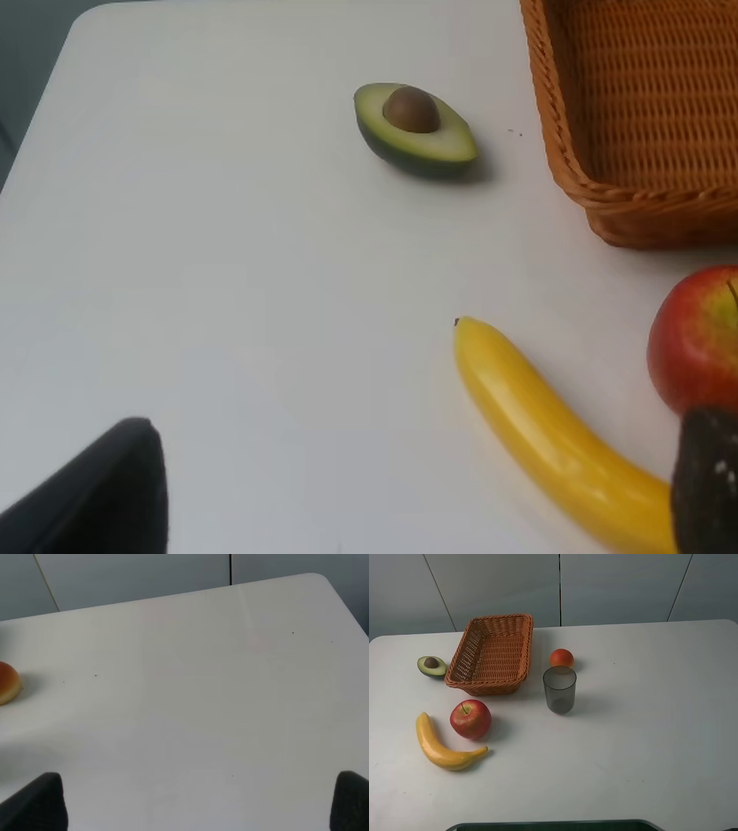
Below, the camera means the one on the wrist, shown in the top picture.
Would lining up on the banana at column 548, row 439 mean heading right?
yes
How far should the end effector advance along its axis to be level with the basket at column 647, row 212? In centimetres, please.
27.9
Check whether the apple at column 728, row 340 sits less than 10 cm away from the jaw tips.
no
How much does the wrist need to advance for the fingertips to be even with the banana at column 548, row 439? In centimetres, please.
19.7
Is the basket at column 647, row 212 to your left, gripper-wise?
no
